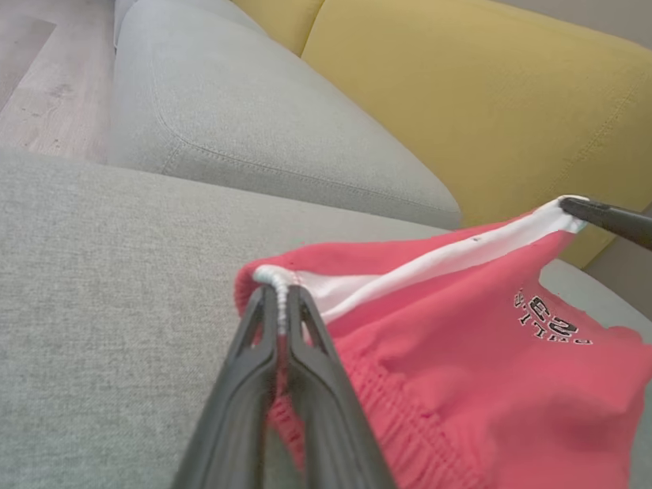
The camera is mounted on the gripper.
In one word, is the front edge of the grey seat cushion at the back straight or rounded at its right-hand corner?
Rounded

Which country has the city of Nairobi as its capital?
Nairobi is the capital of Kenya.

If I'm looking through this camera, how far away is the yellow backrest at pixel 484,83 (cm)? Answer in a sentence.
Its depth is about 80.3 cm.

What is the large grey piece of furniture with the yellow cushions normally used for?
Sitting or lounging on

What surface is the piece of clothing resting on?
It is resting on the grey fabric of a sofa.

